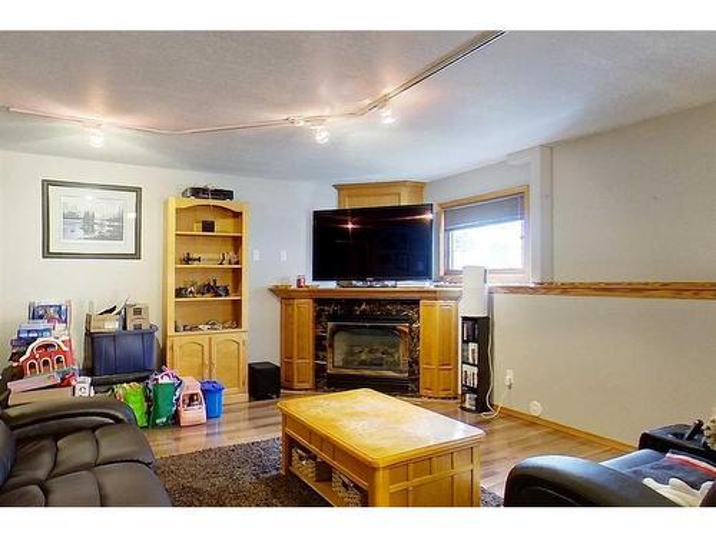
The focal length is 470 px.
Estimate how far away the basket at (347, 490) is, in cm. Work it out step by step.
Edge pixels: (331, 481), (366, 505)
True size ~ 19.9 cm
Size in pixels = sqrt((366 - 331)**2 + (505 - 481)**2) = 42 px
Distance = focal length * true size / size in pixels = 470 * 19.9 / 42 = 222.7 cm
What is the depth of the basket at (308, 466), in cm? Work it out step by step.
Edge pixels: (290, 453), (329, 478)
True size ~ 25.2 cm
Size in pixels = sqrt((329 - 290)**2 + (478 - 453)**2) = 46 px
Distance = focal length * true size / size in pixels = 470 * 25.2 / 46 = 257.5 cm
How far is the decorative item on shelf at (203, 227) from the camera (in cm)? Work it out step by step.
Edge pixels: (193, 226), (216, 226)
True size ~ 23.0 cm
Size in pixels = 216 - 193 = 23 px
Distance = focal length * true size / size in pixels = 470 * 23.0 / 23 = 470.0 cm
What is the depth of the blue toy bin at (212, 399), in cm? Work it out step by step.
Edge pixels: (211, 379), (218, 418)
True size ~ 32.9 cm
Size in pixels = sqrt((218 - 211)**2 + (418 - 379)**2) = 40 px
Distance = focal length * true size / size in pixels = 470 * 32.9 / 40 = 386.6 cm
